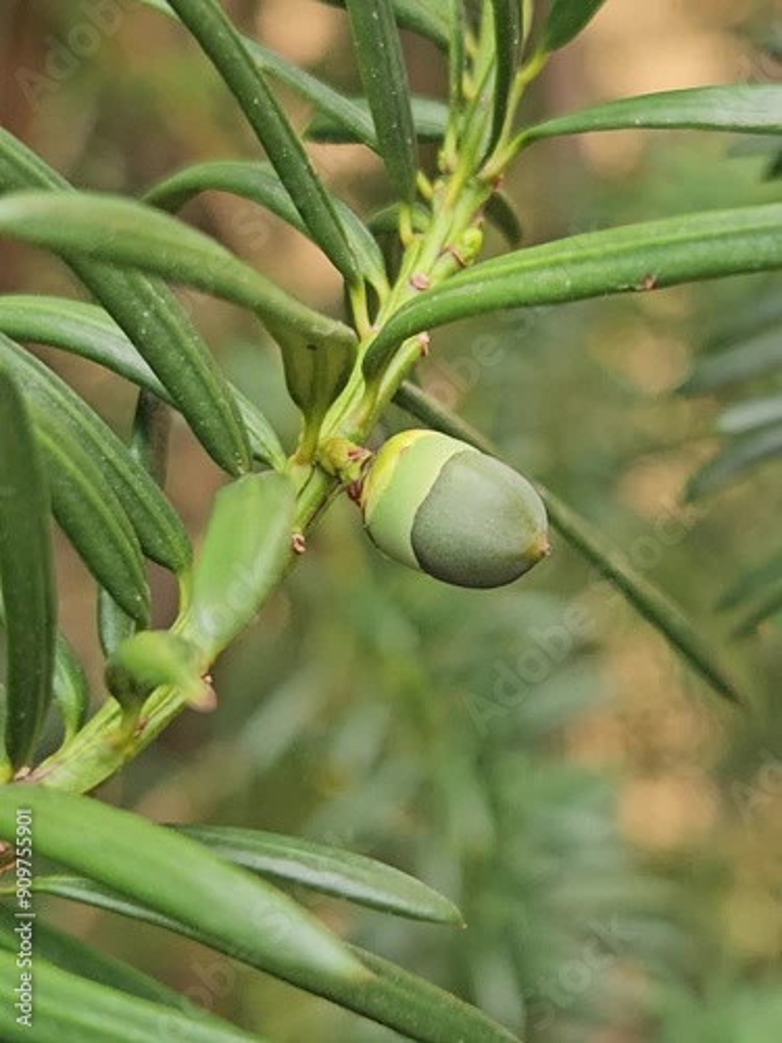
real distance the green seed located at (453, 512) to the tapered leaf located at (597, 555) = 15 millimetres
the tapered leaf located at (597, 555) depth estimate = 85 millimetres
